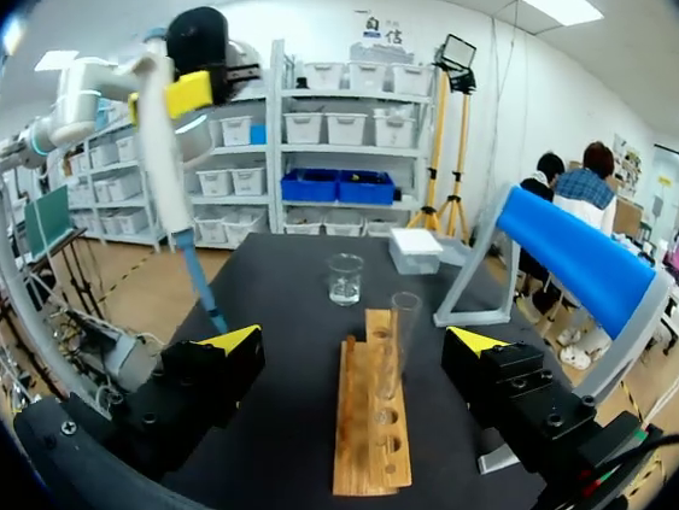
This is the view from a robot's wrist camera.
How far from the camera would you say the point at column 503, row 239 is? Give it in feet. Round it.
I'd say 8 feet.
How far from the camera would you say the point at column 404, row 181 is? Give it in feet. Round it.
I'd say 8 feet.
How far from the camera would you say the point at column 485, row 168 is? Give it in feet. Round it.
I'd say 7 feet.
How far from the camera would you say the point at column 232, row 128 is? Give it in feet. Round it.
I'd say 6 feet.
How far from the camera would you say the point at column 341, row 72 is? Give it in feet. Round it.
I'd say 5 feet.
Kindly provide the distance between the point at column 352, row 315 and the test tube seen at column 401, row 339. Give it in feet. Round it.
Just about 1 foot.
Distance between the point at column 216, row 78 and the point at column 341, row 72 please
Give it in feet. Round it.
Roughly 6 feet.
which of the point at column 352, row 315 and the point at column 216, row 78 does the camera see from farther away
Probably the point at column 352, row 315.
